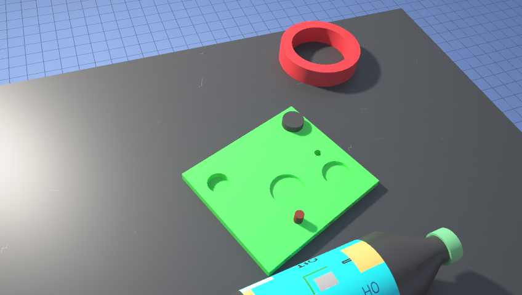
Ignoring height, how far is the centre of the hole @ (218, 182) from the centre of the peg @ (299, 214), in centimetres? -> 8.9
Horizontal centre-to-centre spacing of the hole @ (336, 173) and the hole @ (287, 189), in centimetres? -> 5.7
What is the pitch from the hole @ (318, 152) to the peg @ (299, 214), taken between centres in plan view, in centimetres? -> 8.7
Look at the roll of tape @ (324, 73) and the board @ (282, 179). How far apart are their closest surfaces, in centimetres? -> 5.3
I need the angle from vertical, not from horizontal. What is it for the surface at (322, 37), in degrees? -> 0
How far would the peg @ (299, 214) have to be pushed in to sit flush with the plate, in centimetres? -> 1.2
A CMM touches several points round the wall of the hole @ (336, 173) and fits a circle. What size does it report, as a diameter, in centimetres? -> 3.2
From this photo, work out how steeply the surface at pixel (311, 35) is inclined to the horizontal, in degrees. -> 90
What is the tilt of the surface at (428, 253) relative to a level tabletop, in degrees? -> 30
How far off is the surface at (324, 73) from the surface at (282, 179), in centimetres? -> 15.8
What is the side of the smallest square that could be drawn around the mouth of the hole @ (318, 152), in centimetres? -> 0.8
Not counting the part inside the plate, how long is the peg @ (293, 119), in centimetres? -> 0.8
